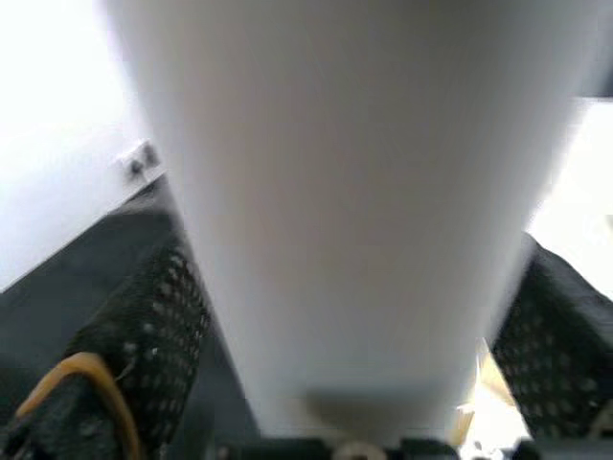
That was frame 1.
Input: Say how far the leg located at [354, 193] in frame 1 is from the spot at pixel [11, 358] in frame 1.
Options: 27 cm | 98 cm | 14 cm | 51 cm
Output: 27 cm
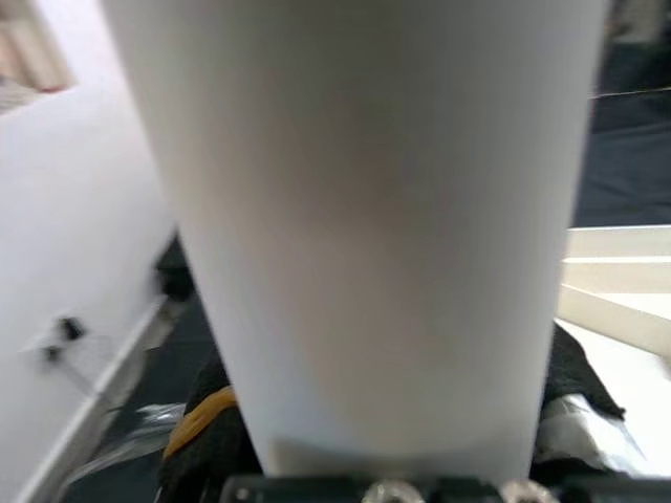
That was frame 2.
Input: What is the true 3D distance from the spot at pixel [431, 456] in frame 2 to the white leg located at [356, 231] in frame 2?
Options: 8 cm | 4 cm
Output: 4 cm
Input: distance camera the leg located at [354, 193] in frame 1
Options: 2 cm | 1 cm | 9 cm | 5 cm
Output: 5 cm
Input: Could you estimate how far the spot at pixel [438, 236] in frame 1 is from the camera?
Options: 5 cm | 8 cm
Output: 5 cm
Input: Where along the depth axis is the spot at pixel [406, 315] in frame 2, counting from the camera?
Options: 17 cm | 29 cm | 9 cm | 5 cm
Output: 5 cm
